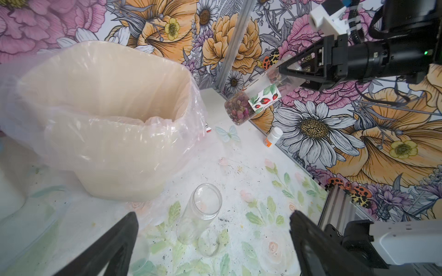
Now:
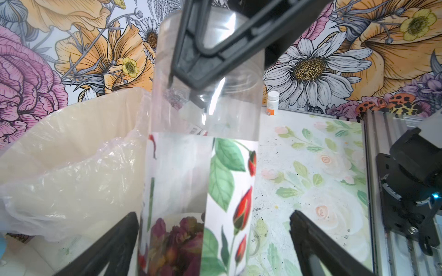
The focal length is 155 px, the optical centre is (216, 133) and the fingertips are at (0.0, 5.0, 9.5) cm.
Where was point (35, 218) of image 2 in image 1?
[62, 149]
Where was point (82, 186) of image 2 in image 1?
[123, 147]
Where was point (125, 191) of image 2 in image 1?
[154, 168]
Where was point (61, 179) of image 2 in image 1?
[107, 130]
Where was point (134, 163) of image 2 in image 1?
[172, 149]
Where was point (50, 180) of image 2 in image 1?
[97, 126]
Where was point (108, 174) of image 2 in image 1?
[150, 148]
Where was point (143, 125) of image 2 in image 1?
[189, 117]
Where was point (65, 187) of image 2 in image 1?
[106, 138]
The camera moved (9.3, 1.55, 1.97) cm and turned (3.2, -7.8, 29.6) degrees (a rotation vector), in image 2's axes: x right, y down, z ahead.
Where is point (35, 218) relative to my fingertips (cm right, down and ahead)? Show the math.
Same point in image 1: (62, 149)
Lens distortion: small
Corrected for the turn = (62, 149) rotated by (-3.2, 7.8, -29.6) degrees = (122, 218)
Parallax in x = 122 − 35 = 87 px
Pixels from centre = 122 − 216 = -94 px
Depth = (focal length × move right − pixels from centre × move ahead) ÷ parallax = (155 × 9.3 − (-94) × 1.97) ÷ 87 = (1441.5 − (-185.18)) ÷ 87 = 1626.68 ÷ 87 = 18.7 cm
Right of the camera ≈ -21.9 cm
Down from the camera ≈ 9.7 cm
From the fingertips = (right, down, depth) − fingertips = (-21.9, 9.7, 18.7) − (0.0, 5.0, 9.5) = (-21.9, 4.7, 9.2) cm
Would closing now pinch that exact spot? no
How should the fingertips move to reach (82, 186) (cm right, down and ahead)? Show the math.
Same point in image 1: (123, 147)
Lens distortion: small
Corrected for the turn = (123, 147) rotated by (-3.2, 7.8, -29.6) degrees = (168, 191)
Parallax in x = 168 − 82 = 86 px
Pixels from centre = 168 − 216 = -48 px
Depth = (focal length × move right − pixels from centre × move ahead) ÷ parallax = (155 × 9.3 − (-48) × 1.97) ÷ 86 = (1441.5 − (-94.56)) ÷ 86 = 1536.06 ÷ 86 = 17.9 cm
Right of the camera ≈ -15.4 cm
Down from the camera ≈ 5.7 cm
From the fingertips = (right, down, depth) − fingertips = (-15.4, 5.7, 17.9) − (0.0, 5.0, 9.5) = (-15.4, 0.7, 8.4) cm
Would closing now pinch that exact spot? no
